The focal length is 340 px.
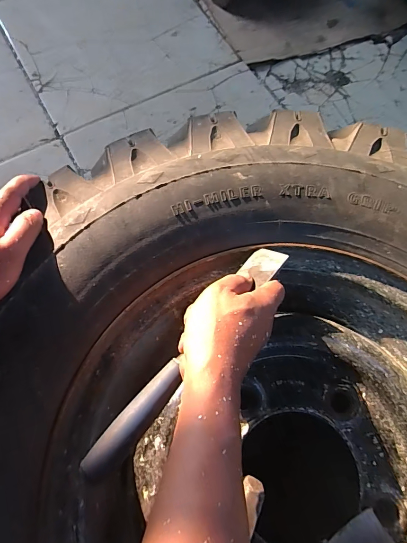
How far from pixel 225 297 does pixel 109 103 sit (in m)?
0.549

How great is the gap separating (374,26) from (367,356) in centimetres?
77.5

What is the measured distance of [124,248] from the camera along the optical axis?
13.03 inches

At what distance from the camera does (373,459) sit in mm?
322

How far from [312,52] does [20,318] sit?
2.463 feet

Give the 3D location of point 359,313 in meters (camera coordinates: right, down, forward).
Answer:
(0.179, 0.048, 0.389)

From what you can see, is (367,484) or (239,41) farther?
(239,41)

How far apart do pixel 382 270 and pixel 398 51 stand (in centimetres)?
63.1

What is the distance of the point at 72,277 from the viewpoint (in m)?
0.319

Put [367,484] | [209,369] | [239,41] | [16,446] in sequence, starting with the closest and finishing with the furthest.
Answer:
1. [209,369]
2. [16,446]
3. [367,484]
4. [239,41]

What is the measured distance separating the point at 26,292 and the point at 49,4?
0.767 m

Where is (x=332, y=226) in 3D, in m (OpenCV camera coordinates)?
(0.136, -0.048, 0.356)

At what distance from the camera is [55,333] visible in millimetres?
312

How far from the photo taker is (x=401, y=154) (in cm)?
37.9

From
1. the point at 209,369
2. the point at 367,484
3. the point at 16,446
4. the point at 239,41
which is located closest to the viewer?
the point at 209,369

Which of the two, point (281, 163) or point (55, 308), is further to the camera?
point (281, 163)

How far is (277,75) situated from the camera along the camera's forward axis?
69.4cm

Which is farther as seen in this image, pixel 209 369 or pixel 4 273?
pixel 4 273

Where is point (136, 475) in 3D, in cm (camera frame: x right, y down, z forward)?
(-6.1, 18.6, 30.9)

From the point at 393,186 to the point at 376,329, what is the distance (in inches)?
6.16

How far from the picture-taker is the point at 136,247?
0.333 meters

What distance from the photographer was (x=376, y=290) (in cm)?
36.1

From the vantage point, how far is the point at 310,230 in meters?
0.358
